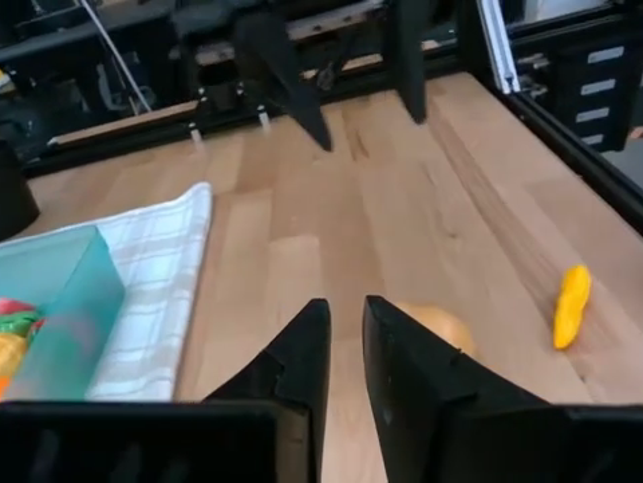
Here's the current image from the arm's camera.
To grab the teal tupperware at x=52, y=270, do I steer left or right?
Left.
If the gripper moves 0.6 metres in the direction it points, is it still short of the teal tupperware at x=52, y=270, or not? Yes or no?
No.
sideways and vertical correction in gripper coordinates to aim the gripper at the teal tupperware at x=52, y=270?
Left 0.239 metres, then down 0.099 metres.
